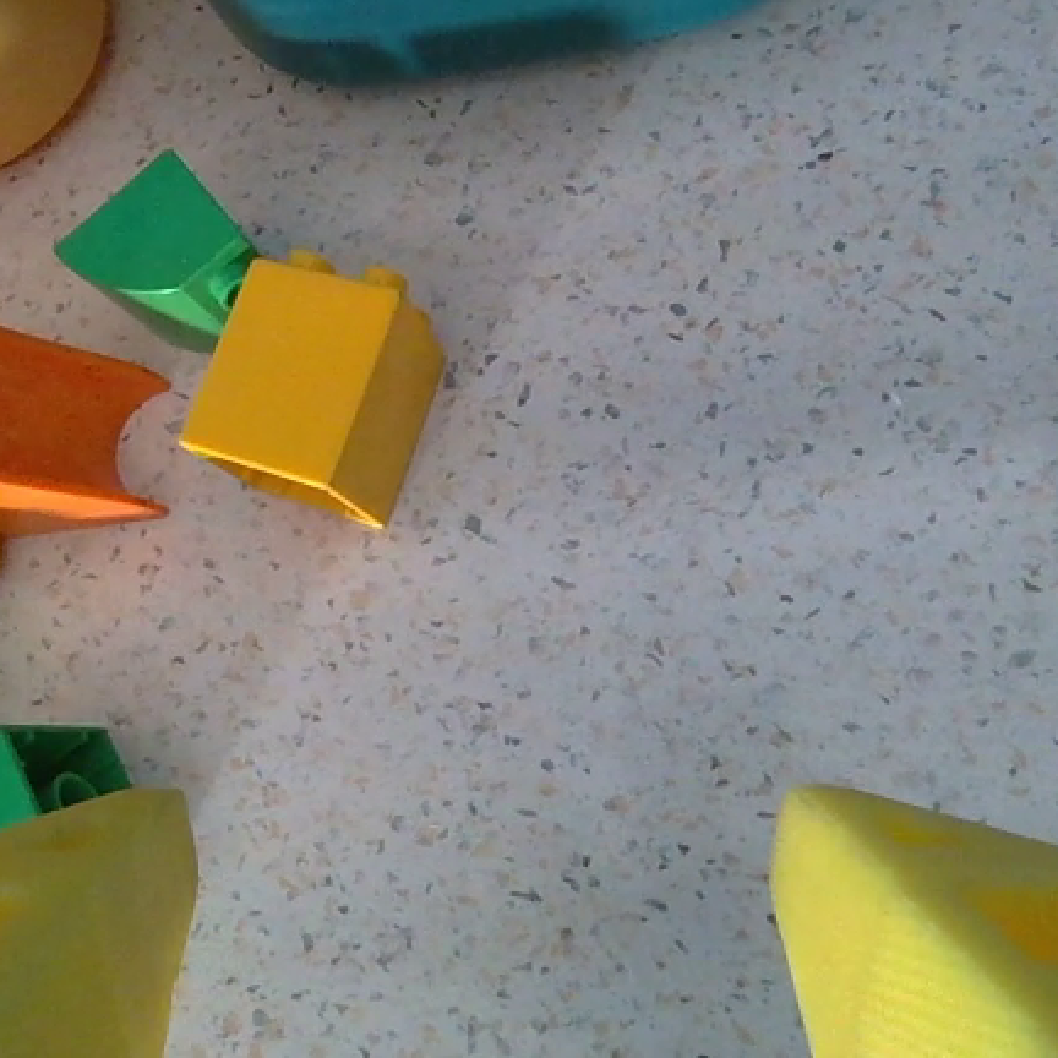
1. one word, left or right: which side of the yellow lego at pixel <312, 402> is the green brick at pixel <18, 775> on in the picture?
left
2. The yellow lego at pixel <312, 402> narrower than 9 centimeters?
yes
